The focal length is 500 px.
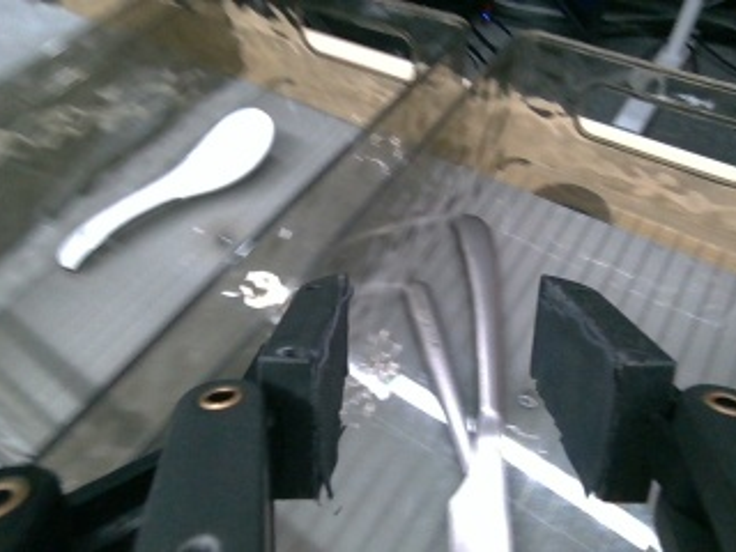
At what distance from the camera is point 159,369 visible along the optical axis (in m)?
0.161

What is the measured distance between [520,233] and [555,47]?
0.289 feet

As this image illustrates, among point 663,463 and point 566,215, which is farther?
point 566,215

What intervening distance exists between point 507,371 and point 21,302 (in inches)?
9.85

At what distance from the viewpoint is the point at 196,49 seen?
332 mm

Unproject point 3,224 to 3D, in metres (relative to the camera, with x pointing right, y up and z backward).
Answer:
(-0.199, 0.028, -0.281)

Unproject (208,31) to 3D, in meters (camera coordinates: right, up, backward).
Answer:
(-0.103, 0.159, -0.329)

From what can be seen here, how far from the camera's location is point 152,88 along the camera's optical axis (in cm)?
32.0

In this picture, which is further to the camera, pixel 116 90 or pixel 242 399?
pixel 116 90

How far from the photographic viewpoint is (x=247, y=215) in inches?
11.11

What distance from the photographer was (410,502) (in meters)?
0.189

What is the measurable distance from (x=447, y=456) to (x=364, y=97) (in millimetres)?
213

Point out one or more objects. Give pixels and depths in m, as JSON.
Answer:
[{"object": "white spoon", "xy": [175, 182], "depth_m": 0.289}, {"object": "cutlery", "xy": [481, 346], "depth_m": 0.220}]

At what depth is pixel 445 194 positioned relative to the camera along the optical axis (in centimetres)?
24.8

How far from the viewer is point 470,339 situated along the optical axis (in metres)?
0.223

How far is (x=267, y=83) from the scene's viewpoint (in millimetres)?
348

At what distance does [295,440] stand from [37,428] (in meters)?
0.211

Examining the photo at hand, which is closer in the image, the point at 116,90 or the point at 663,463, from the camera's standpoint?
the point at 663,463
